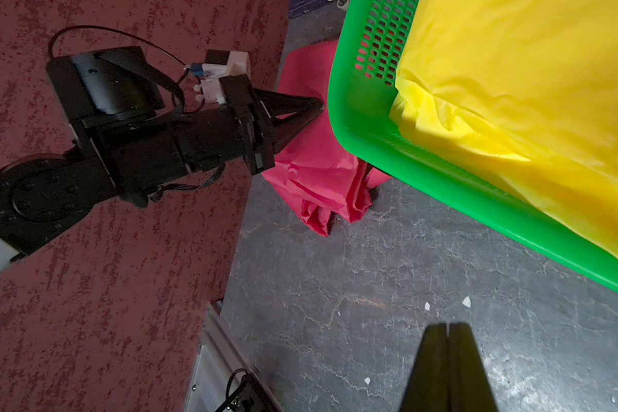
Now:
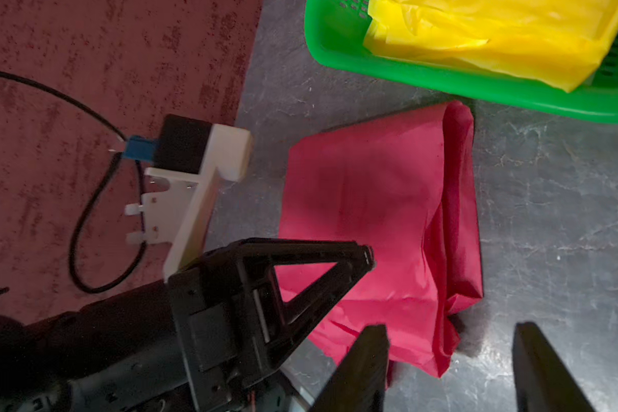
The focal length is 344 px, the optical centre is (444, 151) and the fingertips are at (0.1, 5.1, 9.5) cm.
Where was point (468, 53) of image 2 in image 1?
[512, 171]
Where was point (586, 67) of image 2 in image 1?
out of view
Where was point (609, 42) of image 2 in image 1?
out of view
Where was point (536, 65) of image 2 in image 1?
[602, 221]
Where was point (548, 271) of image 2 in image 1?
out of view
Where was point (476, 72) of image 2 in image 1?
[523, 206]
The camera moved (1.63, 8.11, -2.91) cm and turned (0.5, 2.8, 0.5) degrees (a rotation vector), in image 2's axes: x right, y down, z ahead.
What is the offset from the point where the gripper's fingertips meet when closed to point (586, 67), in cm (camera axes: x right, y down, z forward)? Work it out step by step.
In image 1: out of view, so can't triangulate
Depth by eye ≈ 18.6 cm
Right of the camera ≈ 7.7 cm
Down from the camera ≈ -4.3 cm
Offset = (right, down, depth) − fingertips = (7.7, -4.3, 18.6) − (0.1, 5.1, 9.5) = (7.6, -9.4, 9.1) cm
Between the fingers? no
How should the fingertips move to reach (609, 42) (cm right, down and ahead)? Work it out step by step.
In image 1: out of view, so can't triangulate
Depth by eye ≈ 18.5 cm
Right of the camera ≈ 8.9 cm
Down from the camera ≈ -5.5 cm
Offset = (right, down, depth) − fingertips = (8.9, -5.5, 18.5) − (0.1, 5.1, 9.5) = (8.8, -10.6, 9.0) cm
Between the fingers? no
